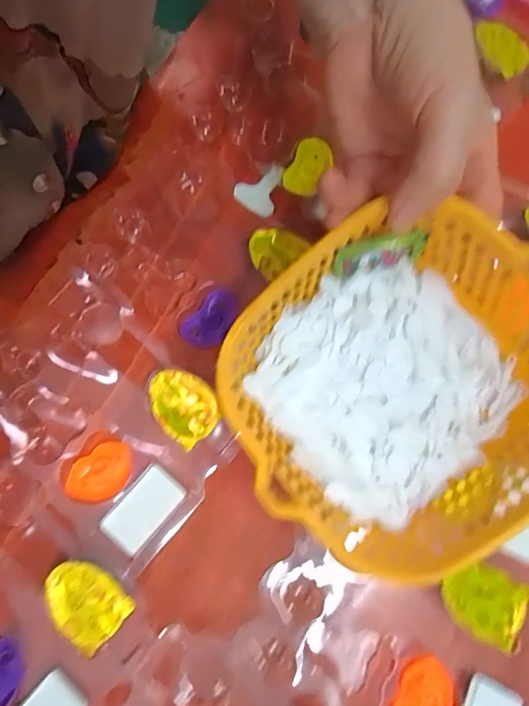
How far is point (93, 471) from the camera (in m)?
0.285
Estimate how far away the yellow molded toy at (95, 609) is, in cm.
26.7
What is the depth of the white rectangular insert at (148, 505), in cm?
28.5
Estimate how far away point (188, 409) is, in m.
0.283
